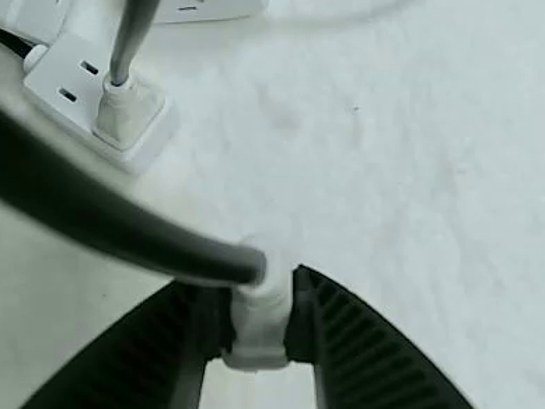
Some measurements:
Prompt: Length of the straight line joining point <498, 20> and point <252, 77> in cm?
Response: 9.4 centimeters

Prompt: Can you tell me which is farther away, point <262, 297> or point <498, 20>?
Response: point <498, 20>

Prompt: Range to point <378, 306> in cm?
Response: 21.7 centimeters

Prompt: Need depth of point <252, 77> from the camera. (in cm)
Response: 23.6 centimeters

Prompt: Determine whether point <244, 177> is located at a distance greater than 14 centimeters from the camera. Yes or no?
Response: yes

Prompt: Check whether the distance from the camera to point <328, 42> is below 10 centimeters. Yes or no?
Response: no

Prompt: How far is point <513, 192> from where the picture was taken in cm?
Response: 22.4 centimeters

